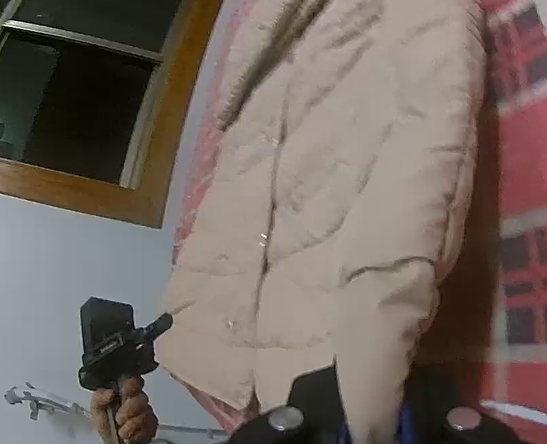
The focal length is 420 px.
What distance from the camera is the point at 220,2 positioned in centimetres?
185.7

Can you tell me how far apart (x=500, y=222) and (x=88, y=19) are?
207.6 cm

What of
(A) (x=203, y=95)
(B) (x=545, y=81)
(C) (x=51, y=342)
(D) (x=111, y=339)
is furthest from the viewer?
(A) (x=203, y=95)

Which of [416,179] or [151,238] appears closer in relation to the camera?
[416,179]

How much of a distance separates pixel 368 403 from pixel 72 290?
149.6 cm

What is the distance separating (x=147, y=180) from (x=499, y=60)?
156.8 cm

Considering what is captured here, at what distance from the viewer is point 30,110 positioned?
154.2 cm

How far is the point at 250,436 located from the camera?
0.079 m

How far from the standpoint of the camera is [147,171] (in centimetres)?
159.9

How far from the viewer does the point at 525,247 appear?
0.113 meters

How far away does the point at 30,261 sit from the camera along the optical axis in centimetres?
133.1

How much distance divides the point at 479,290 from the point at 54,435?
1.530m

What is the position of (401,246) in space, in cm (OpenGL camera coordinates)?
(3.3, -0.6, -10.5)

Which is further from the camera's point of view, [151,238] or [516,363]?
[151,238]

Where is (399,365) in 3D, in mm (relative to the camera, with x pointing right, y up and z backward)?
(30, -35, -94)

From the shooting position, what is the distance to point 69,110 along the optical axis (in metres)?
1.601

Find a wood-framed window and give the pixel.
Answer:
(25, 67)

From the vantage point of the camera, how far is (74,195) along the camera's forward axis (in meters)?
1.476
